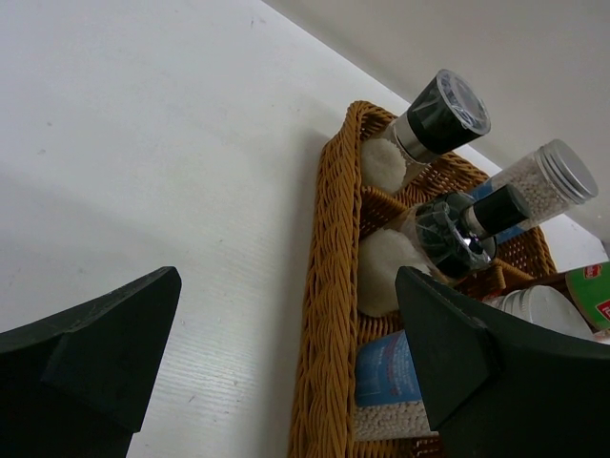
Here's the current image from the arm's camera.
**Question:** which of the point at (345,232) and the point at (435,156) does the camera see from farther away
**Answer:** point at (435,156)

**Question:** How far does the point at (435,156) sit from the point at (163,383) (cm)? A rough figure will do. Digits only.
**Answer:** 27

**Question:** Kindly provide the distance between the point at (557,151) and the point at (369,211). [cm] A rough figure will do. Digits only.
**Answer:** 16

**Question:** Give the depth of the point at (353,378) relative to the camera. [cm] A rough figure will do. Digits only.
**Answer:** 21

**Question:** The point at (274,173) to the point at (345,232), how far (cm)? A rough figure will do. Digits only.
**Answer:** 11

